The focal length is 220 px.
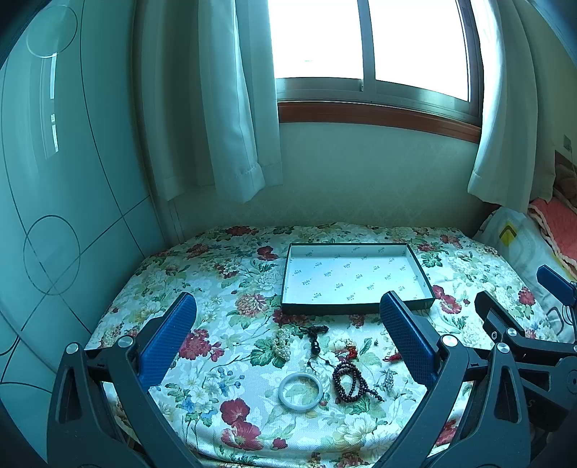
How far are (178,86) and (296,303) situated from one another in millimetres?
698

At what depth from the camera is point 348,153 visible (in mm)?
701

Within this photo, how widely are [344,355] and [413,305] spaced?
18.2 cm

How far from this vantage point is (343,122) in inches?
25.64

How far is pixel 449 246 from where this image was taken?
608 millimetres

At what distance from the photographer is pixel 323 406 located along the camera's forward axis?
26.0 centimetres

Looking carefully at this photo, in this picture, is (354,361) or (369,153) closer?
(354,361)

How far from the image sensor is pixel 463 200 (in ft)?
2.407

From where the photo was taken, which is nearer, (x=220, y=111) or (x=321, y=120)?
(x=220, y=111)

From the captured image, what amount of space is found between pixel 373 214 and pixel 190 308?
2.624 ft

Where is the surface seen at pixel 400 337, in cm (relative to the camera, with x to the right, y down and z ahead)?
(5.3, 5.0, 8.8)

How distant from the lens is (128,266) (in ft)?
2.018

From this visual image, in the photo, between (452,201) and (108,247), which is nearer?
(108,247)

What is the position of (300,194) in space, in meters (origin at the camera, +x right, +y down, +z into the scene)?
(0.043, -0.135, 0.785)

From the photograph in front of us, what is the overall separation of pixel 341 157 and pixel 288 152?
7.16 inches

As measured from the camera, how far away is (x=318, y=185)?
76.5cm

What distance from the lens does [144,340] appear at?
7.1 cm

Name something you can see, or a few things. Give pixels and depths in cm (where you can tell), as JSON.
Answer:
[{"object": "red charm", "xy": [351, 349], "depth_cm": 34.1}, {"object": "pale jade bangle", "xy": [300, 391]}, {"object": "tiled wall", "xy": [54, 216]}, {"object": "silver brooch", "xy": [388, 378], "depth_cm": 28.6}, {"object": "pearl bracelet", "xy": [282, 342]}, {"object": "black bead pendant", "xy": [315, 335], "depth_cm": 37.7}]
